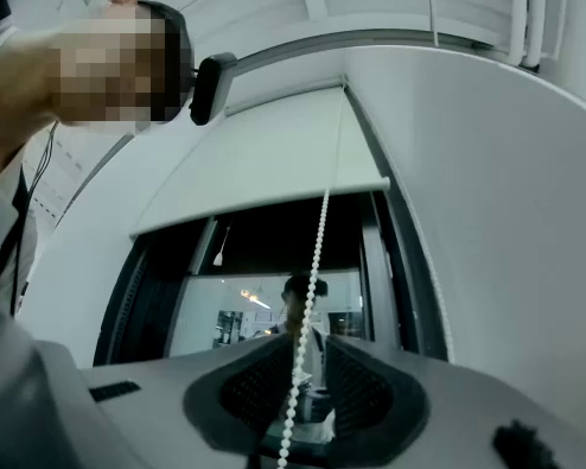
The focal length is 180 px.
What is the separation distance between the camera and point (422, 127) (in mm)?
167

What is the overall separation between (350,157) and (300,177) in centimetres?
12.0

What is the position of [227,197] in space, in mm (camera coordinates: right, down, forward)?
(-151, -85, 401)

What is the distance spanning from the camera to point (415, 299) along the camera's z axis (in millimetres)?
185

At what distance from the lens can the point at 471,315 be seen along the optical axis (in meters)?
0.103

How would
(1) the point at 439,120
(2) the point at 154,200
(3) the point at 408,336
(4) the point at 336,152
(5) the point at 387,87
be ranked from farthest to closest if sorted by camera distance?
(2) the point at 154,200
(4) the point at 336,152
(5) the point at 387,87
(3) the point at 408,336
(1) the point at 439,120

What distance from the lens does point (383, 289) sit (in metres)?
0.242

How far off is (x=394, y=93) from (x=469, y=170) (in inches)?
8.82

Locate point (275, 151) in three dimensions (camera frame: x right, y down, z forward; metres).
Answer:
(-0.050, -0.230, 0.476)

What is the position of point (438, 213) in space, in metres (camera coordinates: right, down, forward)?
(0.165, -0.027, 0.168)

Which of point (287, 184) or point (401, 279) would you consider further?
point (287, 184)

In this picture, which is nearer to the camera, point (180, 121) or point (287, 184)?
point (287, 184)

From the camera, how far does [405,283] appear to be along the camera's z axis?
0.681ft

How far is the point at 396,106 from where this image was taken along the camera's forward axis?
0.770 ft

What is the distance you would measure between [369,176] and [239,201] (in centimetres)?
26.8

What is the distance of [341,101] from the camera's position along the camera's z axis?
0.640 meters

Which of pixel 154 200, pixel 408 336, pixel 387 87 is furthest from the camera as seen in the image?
pixel 154 200

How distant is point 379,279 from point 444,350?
0.135 meters

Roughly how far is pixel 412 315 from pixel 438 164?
0.179m

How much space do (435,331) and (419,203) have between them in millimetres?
175

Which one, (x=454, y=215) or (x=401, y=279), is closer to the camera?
(x=454, y=215)

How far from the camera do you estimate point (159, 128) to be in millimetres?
591

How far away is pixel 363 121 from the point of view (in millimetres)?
499
